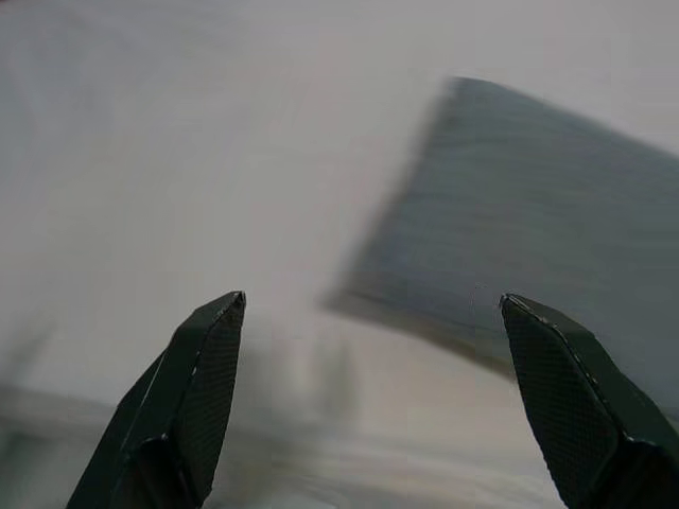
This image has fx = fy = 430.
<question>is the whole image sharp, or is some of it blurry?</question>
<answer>The gripper fingers are fairly sharp, but the background is blurry.</answer>
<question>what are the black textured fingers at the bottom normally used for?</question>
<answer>They're gripper fingers, used for grasping and holding objects.</answer>
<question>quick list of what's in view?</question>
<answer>Two black gripper fingers and a flat grey-blue item on a pale surface.</answer>
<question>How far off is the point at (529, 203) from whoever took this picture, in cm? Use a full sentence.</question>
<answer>The estimated depth of the point at (529, 203) from the camera is 28.1 cm.</answer>
